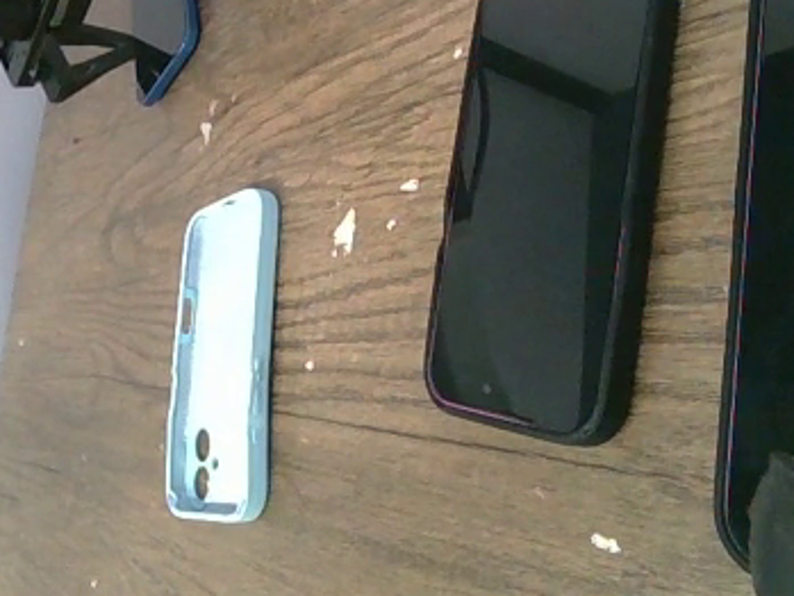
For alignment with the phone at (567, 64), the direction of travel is right.
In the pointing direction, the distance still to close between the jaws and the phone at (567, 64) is 190 mm.
